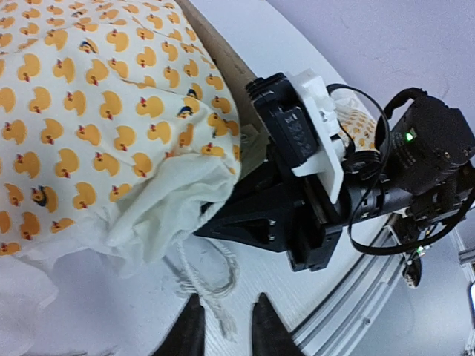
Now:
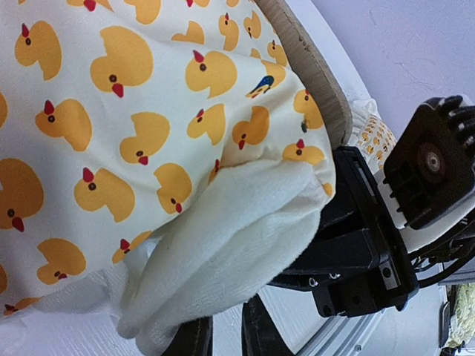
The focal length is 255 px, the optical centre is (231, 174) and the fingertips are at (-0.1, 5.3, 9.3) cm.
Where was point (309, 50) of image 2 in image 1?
[243, 72]
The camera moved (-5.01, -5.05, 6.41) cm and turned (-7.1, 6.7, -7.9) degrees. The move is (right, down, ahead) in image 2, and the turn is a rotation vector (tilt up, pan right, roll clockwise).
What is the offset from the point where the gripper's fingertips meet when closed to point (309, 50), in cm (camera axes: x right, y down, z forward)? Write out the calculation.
Same point in image 1: (243, 72)
Lens distortion: too large to triangulate
Estimated depth ≈ 14.6 cm
Right of the camera ≈ 5.1 cm
Down from the camera ≈ -8.0 cm
Offset = (right, down, depth) - fingertips = (5.1, -8.0, 14.6) - (-0.1, 5.3, 9.3) = (5.2, -13.3, 5.3) cm
If I closed now, would that point be between the fingertips? no
